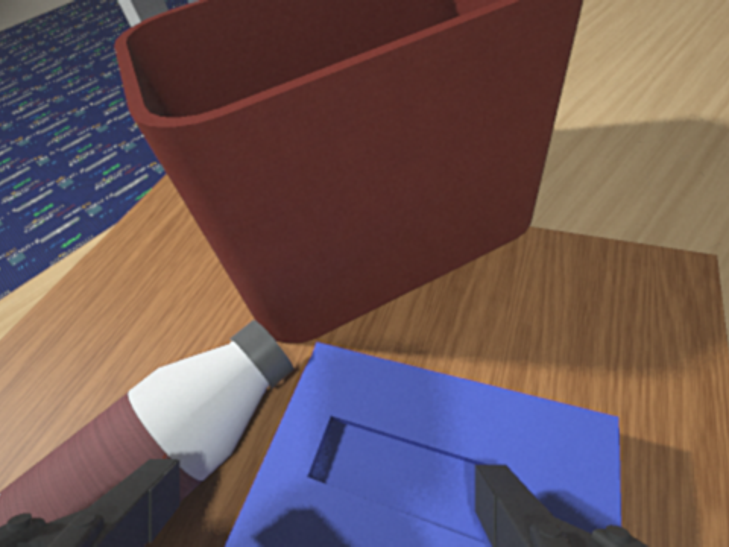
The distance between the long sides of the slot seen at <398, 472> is 24 mm.
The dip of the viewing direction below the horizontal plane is 50 degrees.
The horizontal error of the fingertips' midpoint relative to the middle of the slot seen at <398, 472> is 24 mm.
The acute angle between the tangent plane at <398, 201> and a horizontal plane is 90 degrees.
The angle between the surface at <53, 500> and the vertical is 74 degrees.
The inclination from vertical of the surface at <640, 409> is 90 degrees.
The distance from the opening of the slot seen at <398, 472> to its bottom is 5 mm.
